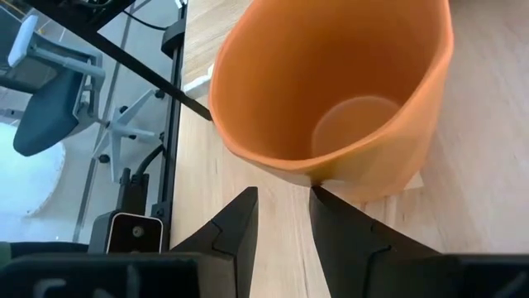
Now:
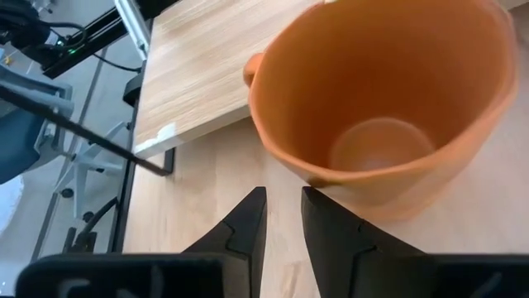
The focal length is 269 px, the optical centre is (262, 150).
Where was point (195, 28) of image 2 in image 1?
out of view
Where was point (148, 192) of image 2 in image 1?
[195, 137]
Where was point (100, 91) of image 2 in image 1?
hidden
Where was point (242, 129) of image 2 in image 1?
hidden
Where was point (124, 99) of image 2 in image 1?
[162, 50]
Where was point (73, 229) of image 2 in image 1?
[128, 169]
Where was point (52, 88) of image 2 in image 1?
[84, 55]
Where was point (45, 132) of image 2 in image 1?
[81, 98]
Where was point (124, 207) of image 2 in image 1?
[171, 154]
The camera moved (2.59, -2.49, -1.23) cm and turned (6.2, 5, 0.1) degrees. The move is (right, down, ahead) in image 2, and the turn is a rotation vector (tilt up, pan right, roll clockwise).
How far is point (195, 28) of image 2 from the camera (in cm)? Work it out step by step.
Match in image 1: out of view, so can't triangulate
Estimated depth ≈ 27.1 cm
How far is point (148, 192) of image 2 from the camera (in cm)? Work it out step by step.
Match in image 1: (195, 137)
Lens distortion: small
With the camera's turn undone = (195, 137) rotated by (-6.2, -5, -0.1) degrees = (169, 166)
Disparity in y = 166 - 192 = -26 px
Pixels from centre = 166 - 150 = 16 px
Depth = (focal length · move down - pixels from centre · move ahead) / disparity = (269 · (-2.49) - 16 · (-1.23)) / (-26) = (-669.81 - (-19.68)) / (-26) = -650.13 / (-26) = 25.0 cm
